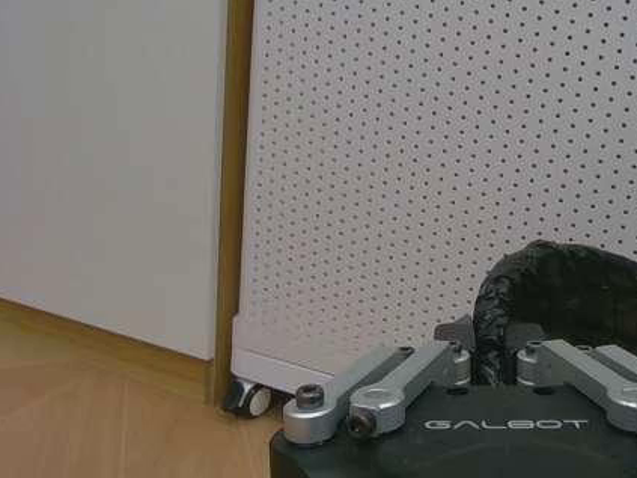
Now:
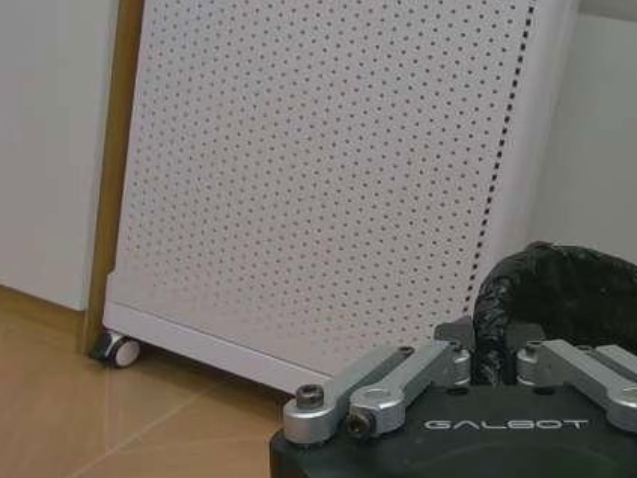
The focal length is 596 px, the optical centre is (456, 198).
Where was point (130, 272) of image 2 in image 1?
[256, 315]
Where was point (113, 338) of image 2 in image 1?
[245, 387]
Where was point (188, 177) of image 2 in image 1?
[317, 210]
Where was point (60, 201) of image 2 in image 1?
[178, 244]
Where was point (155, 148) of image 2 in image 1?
[277, 181]
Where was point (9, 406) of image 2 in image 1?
[155, 473]
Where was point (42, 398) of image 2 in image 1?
[185, 461]
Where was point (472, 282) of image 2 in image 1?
out of view
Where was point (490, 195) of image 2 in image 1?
out of view
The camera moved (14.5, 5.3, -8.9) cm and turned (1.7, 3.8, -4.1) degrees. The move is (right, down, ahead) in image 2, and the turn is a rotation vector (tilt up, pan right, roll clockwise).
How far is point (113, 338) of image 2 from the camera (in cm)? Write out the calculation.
Match in image 1: (245, 387)
Lens distortion: small
Without the rotation = (245, 387) rotated by (-1.7, -3.8, 4.1) degrees = (183, 394)
Disparity in x = 183 - 113 = 70 px
Pixels from centre = 183 - 456 = -273 px
Depth = (focal length * move right - pixels from centre * move ahead) / disparity = (596 * 14.5 - (-273) * (-8.9)) / 70 = (8642 - 2429.7) / 70 = 6212.3 / 70 = 88.7 cm
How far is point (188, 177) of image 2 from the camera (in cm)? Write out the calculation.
Match in image 1: (317, 210)
Lens distortion: small
Without the rotation = (317, 210) rotated by (-1.7, -3.8, 4.1) degrees = (273, 216)
Disparity in x = 273 - 188 = 85 px
Pixels from centre = 273 - 456 = -183 px
Depth = (focal length * move right - pixels from centre * move ahead) / disparity = (596 * 14.5 - (-183) * (-8.9)) / 85 = (8642 - 1628.7) / 85 = 7013.3 / 85 = 82.5 cm
